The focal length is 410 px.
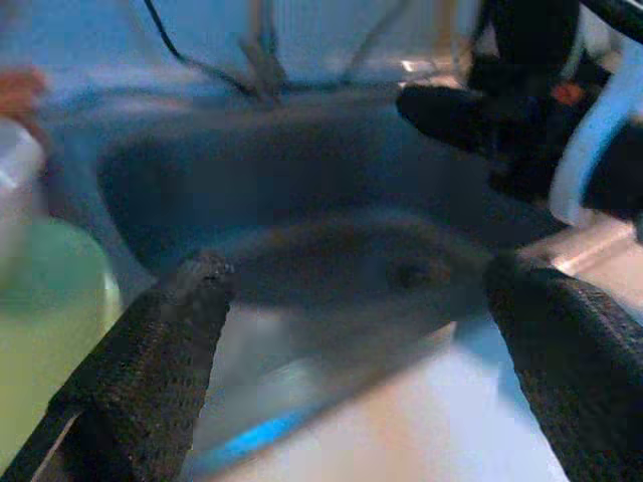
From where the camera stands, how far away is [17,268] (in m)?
0.174

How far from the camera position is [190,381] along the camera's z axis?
0.248ft

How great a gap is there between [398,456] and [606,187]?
0.136m

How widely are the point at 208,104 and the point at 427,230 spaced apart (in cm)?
34.3

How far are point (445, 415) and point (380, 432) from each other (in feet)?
0.079

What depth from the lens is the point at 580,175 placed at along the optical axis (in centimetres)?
16.8

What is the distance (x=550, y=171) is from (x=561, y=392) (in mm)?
139

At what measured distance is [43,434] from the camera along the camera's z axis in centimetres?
5.4

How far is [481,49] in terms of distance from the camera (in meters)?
0.572

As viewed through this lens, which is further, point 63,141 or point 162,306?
point 63,141

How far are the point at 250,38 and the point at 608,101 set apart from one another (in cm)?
45.4

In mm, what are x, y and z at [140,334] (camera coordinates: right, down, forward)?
(-30, 15, 66)

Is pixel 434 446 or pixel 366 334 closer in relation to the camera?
pixel 434 446

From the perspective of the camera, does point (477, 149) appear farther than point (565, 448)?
Yes

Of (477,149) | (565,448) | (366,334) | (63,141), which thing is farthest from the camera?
(63,141)

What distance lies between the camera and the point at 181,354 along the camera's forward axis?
2.85 inches

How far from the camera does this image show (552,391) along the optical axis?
7.4 cm

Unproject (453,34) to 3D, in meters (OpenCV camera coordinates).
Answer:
(0.211, -0.339, 0.654)

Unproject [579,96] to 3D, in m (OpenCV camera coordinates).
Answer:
(0.111, -0.063, 0.174)

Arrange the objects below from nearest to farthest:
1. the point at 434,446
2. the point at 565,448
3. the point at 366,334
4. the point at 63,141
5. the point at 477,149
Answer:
the point at 565,448
the point at 434,446
the point at 366,334
the point at 477,149
the point at 63,141

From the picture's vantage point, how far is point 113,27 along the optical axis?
0.432 meters

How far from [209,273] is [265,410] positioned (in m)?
0.069

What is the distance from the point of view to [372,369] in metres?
0.152
